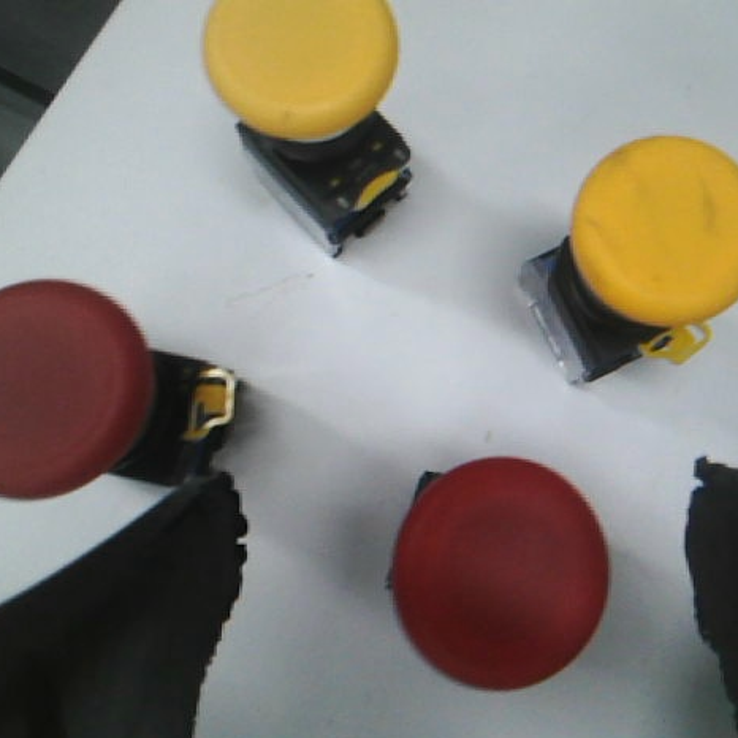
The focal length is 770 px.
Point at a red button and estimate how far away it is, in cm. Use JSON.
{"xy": [499, 566], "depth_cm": 13.4}
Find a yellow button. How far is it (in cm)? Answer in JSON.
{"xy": [669, 217], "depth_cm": 15.0}
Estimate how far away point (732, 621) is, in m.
0.10
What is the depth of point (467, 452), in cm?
21.2
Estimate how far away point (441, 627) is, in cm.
13.2
